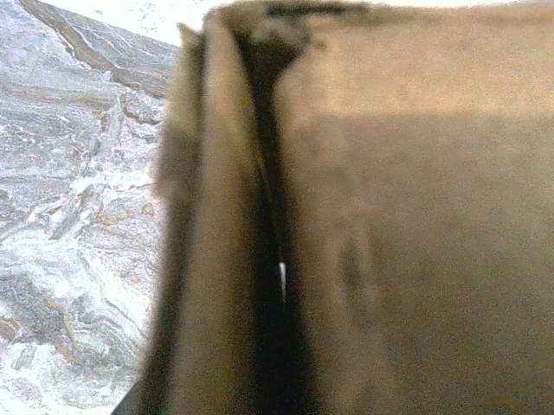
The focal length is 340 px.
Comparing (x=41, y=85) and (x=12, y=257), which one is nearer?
(x=12, y=257)

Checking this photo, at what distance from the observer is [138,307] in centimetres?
33.5

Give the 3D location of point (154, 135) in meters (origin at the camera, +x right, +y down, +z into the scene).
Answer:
(-0.147, -0.084, 0.393)

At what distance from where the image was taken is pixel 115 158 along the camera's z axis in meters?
0.372

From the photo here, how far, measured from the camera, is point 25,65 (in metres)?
0.376

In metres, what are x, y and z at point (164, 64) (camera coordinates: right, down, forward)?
(-0.147, -0.181, 0.424)

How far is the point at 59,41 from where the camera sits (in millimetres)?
395

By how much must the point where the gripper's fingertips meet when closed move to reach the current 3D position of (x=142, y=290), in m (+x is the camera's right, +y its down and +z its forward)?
(-0.141, 0.048, 0.247)

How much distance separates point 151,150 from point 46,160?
105 mm

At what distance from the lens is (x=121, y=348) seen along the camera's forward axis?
0.320m

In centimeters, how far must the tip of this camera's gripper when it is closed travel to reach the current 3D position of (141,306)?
28.7

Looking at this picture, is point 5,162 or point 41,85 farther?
point 41,85

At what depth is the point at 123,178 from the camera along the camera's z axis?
368mm

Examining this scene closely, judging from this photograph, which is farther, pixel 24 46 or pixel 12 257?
pixel 24 46

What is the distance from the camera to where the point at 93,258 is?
337mm

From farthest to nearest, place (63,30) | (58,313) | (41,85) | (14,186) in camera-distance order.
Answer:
(63,30), (41,85), (14,186), (58,313)

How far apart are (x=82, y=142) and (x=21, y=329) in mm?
194

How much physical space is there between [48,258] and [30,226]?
0.037m

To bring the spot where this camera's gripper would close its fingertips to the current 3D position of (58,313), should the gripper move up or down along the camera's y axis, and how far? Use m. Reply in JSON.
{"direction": "down", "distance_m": 0.064}

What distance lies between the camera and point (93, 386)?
0.305m

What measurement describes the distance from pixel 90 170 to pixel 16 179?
0.067 metres

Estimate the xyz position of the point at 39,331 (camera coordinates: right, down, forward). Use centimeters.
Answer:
(-22.0, 11.3, 30.6)

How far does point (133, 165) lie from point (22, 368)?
215 mm

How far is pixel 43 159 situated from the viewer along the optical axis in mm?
351

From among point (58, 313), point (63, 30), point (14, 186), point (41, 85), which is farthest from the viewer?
point (63, 30)
